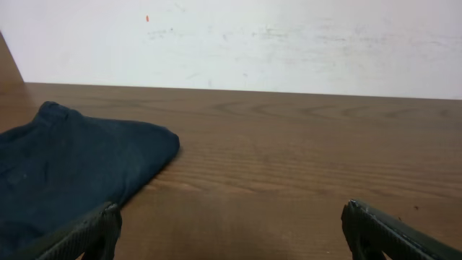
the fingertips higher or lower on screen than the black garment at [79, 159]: lower
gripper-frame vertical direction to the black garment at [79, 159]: down
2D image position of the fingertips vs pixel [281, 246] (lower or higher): higher
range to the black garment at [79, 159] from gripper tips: 28.6 cm
